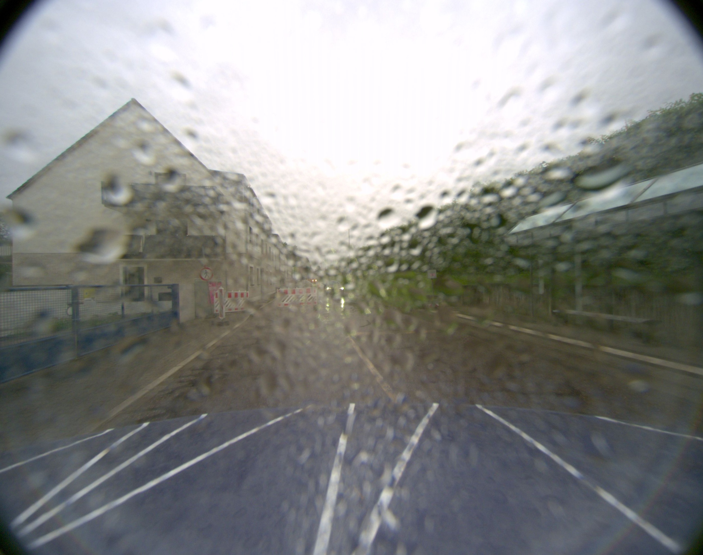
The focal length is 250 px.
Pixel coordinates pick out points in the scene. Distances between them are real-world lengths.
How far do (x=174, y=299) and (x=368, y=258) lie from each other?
2687 cm

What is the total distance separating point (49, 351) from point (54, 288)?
1050cm

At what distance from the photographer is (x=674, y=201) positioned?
380 centimetres

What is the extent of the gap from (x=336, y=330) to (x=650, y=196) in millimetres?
7414

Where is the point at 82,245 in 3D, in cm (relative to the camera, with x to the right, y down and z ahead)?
(-1573, -200, 1435)

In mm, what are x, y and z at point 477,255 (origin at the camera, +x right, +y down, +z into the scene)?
(6306, -1273, 12512)

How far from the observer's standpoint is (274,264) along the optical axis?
30.7 metres

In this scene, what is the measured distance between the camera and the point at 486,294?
10.4 metres

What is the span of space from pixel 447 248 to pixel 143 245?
60.3 ft

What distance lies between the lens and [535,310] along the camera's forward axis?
817 cm

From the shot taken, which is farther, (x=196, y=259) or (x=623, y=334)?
(x=196, y=259)

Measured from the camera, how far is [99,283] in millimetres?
14471

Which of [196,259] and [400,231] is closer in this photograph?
[196,259]

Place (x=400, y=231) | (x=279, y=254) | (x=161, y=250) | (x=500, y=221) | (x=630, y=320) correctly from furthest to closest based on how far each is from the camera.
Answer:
(x=279, y=254) → (x=400, y=231) → (x=161, y=250) → (x=500, y=221) → (x=630, y=320)

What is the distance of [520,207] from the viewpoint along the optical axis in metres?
10.1

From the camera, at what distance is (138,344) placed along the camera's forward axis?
6.88 meters

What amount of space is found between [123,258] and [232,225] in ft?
19.3

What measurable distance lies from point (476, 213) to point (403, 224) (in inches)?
406

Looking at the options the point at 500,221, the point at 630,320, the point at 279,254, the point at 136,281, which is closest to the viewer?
the point at 630,320

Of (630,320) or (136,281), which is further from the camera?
(136,281)

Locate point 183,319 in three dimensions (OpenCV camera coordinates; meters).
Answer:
(-6.53, 1.53, 9.52)

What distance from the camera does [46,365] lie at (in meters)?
4.56

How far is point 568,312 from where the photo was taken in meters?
7.07
